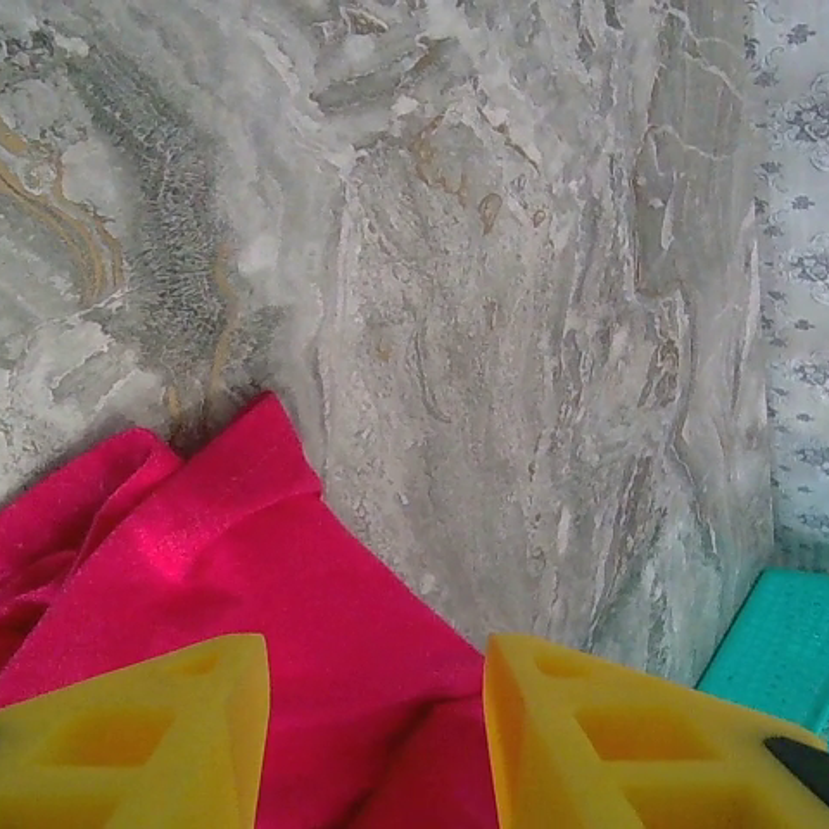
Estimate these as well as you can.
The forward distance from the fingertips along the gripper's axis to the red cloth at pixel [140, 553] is 0.084 m.
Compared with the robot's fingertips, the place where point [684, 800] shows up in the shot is lower.
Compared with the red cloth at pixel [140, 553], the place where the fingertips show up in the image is lower.
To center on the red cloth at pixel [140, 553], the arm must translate left.
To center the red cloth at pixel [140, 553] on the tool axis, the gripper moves 0.065 m left and 0.044 m down.
